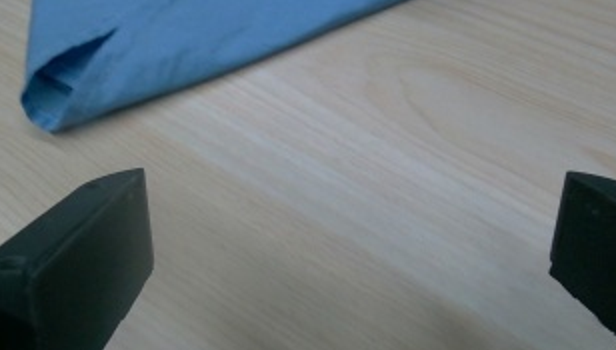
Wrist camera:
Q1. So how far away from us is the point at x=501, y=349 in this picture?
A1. about 11.3 centimeters

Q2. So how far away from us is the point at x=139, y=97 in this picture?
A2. about 15.2 centimeters

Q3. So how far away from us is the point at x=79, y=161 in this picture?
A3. about 14.2 centimeters

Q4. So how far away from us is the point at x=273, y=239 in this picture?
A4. about 12.9 centimeters

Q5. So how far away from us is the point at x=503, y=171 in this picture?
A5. about 13.7 centimeters

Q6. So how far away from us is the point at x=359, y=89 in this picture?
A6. about 15.4 centimeters

